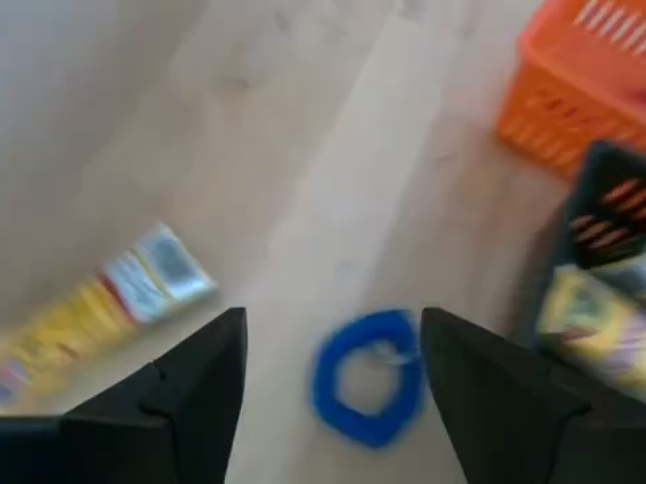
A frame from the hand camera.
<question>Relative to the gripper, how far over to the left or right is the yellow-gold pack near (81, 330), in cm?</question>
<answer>Left by 9.6 centimeters.</answer>
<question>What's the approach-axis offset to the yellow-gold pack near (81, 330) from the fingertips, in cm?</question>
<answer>Around 5.6 centimeters.</answer>
